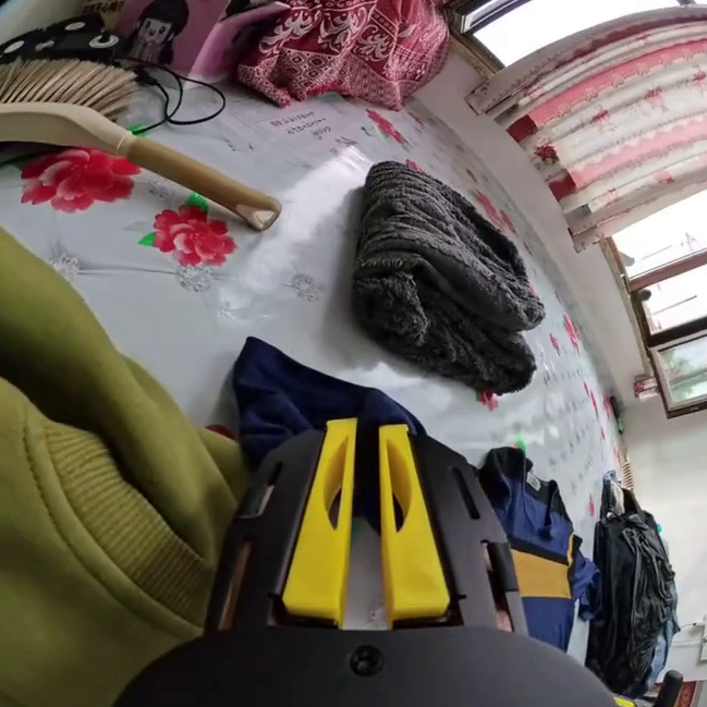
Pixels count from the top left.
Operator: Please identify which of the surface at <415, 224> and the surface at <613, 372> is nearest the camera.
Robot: the surface at <415, 224>
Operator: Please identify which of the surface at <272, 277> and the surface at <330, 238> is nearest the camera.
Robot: the surface at <272, 277>
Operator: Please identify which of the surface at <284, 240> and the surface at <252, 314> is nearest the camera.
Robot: the surface at <252, 314>
